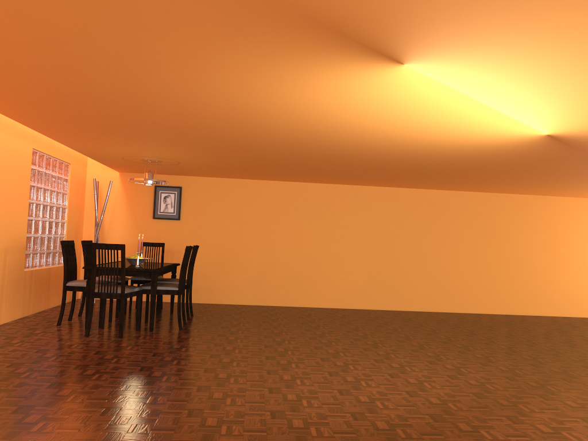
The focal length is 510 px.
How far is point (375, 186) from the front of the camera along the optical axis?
23.4ft

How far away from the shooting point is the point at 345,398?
9.67 feet

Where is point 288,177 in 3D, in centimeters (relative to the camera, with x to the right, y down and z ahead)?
(-7, -56, 654)

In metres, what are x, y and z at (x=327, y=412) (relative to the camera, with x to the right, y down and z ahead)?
(0.18, 1.01, 2.68)

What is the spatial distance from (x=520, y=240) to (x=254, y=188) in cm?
385

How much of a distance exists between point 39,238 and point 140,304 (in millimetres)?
1605

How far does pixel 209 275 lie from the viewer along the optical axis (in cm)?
691

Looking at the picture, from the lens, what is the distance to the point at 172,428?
2.36 metres

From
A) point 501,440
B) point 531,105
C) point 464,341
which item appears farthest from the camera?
point 464,341

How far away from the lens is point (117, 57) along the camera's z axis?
2.39 meters

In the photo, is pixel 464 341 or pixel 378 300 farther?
pixel 378 300

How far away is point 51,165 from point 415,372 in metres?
4.47

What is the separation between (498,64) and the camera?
225cm

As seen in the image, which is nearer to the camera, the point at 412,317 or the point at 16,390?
the point at 16,390

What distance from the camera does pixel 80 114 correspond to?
3588 mm

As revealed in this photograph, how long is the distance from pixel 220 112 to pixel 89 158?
4.17 metres

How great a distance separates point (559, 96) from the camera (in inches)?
105

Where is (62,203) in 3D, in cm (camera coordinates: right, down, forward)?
(-276, -20, 606)

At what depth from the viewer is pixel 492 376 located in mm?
3619

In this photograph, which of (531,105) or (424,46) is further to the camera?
(531,105)

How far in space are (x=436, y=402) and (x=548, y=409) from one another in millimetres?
628

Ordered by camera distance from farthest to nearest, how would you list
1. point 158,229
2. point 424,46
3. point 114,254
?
1. point 158,229
2. point 114,254
3. point 424,46

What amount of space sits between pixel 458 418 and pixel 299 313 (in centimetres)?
373
